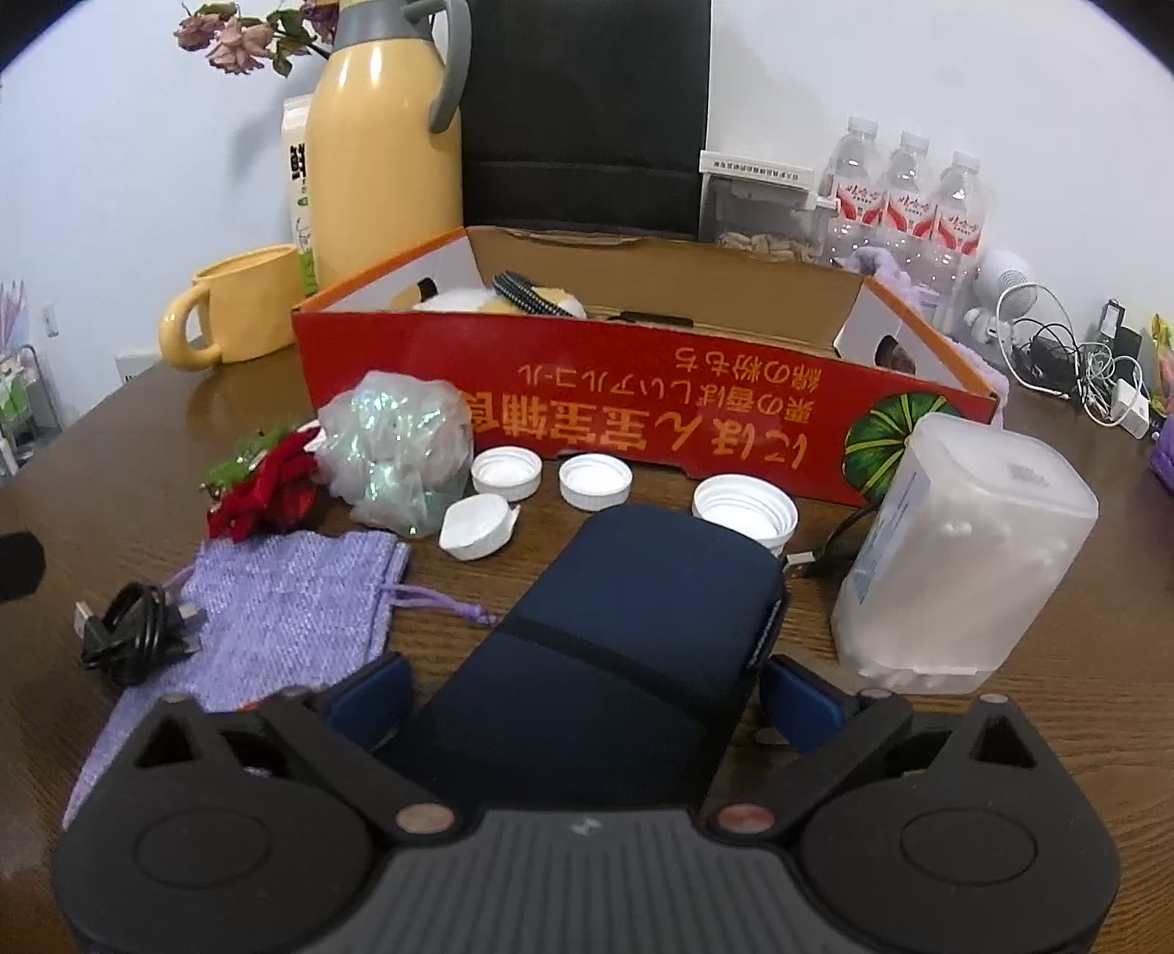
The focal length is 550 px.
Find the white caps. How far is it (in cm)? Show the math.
Position in the image: (745, 507)
Edges: (700, 483), (795, 531)
Apparent span = √((795 − 700)² + (531 − 483)²) = 106 px
Actual span ≈ 4.2 cm
Distance = focal length × actual span ÷ apparent span = 550 × 4.2 ÷ 106 = 21.8 cm
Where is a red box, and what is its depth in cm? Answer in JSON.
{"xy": [661, 412], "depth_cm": 22.0}
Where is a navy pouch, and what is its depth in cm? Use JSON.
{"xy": [624, 632], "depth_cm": 13.5}
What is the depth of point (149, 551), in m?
0.190
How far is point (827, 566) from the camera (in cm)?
19.8
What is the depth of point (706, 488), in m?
0.211
